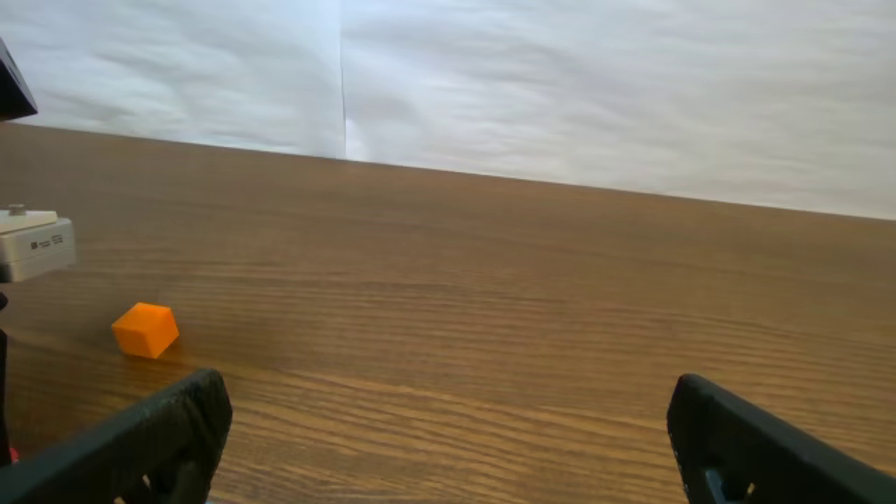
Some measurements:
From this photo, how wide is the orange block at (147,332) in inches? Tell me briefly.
I'd say 1.7 inches.
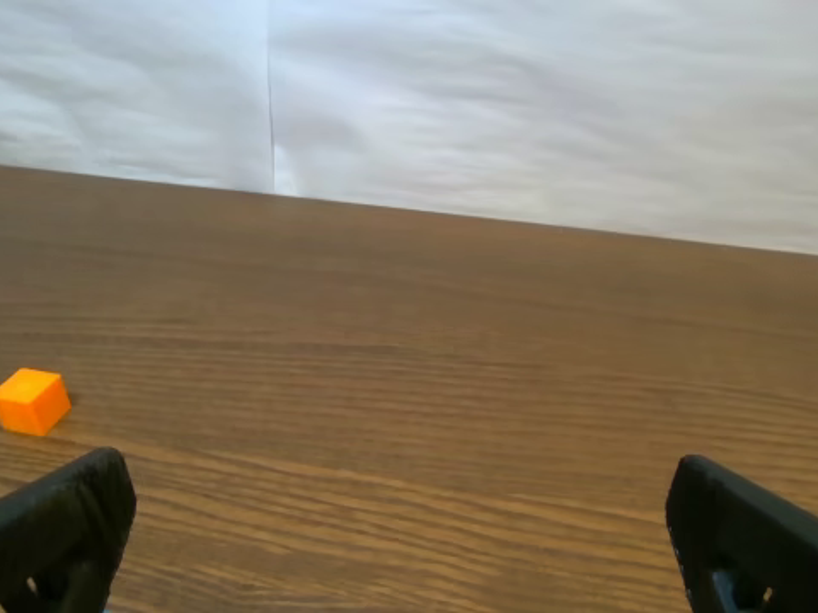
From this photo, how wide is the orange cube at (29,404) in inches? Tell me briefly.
I'd say 1.7 inches.
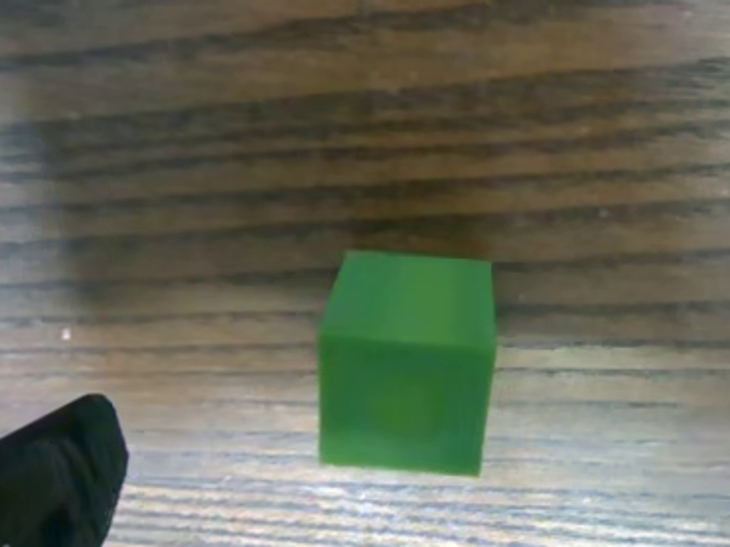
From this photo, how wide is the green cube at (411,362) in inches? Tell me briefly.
I'd say 1.0 inches.
